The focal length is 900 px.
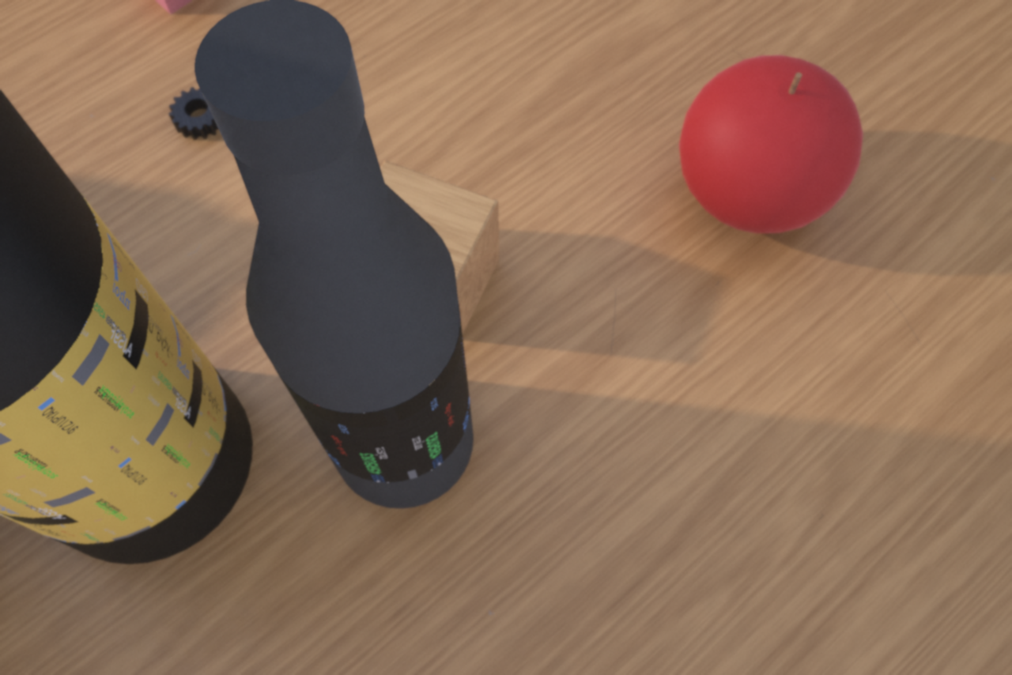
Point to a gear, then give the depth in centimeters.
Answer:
(185, 112), 44.6 centimeters

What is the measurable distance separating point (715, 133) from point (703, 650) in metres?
0.208

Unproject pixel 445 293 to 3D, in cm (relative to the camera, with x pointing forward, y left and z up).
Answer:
(24.9, 1.7, 1.2)

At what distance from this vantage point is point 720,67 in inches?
18.33

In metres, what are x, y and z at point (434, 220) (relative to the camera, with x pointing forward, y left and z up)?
(0.368, 0.029, 0.048)

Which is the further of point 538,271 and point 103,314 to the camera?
point 538,271

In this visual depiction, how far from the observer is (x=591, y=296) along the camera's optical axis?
41.0 centimetres

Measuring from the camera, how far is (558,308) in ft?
1.337

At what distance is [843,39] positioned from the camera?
473 millimetres

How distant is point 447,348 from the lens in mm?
265

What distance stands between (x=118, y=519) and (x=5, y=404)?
9.8cm

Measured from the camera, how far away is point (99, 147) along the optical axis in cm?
44.6

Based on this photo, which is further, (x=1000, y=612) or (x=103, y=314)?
(x=1000, y=612)

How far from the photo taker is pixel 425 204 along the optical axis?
0.371 metres

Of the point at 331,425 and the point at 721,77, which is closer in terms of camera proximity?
the point at 331,425

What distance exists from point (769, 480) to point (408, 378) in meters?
0.189

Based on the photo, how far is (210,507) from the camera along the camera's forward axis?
1.150 feet

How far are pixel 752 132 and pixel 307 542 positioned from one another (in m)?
0.246
